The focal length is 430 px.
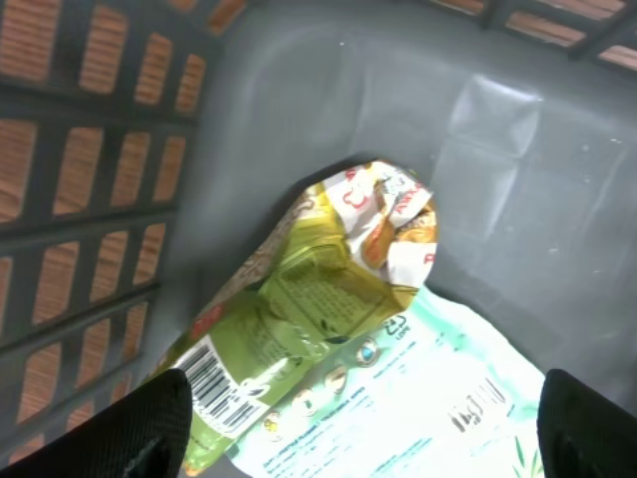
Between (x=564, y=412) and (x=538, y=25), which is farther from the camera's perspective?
(x=538, y=25)

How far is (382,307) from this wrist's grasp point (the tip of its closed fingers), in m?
0.055

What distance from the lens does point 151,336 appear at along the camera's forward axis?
0.671 ft

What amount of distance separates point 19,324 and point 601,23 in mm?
203

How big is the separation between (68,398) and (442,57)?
0.193 meters

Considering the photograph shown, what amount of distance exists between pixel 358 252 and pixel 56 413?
12.2 cm

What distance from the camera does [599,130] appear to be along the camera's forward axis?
165 mm

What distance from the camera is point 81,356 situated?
0.535 feet

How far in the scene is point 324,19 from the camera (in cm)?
17.3

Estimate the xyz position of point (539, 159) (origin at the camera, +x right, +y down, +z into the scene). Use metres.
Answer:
(0.092, -0.033, 0.171)

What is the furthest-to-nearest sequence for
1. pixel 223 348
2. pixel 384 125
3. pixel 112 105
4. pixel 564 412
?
1. pixel 384 125
2. pixel 223 348
3. pixel 112 105
4. pixel 564 412

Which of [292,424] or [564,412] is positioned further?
[292,424]

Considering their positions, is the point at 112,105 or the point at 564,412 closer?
the point at 564,412

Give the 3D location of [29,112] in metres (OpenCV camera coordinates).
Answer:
(-0.070, -0.031, 0.112)

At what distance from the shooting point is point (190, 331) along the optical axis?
17.3 cm

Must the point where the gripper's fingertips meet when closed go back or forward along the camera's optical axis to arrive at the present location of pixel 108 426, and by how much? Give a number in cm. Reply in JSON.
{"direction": "back", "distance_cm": 2.5}

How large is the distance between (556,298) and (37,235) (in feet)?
0.629

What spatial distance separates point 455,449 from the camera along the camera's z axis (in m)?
0.175

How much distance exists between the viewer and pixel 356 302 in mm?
149

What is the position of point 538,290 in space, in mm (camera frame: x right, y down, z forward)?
(97, 22, 181)

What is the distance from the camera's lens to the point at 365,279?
152mm

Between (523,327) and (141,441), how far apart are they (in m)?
0.163

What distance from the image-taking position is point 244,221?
7.71 inches

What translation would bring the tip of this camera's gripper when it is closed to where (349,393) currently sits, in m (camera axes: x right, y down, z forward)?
(0.005, 0.029, 0.080)

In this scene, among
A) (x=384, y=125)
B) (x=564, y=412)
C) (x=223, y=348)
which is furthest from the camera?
(x=384, y=125)

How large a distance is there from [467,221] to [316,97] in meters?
0.083

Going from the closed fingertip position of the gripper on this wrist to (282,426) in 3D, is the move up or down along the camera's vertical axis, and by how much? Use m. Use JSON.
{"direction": "down", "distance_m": 0.044}
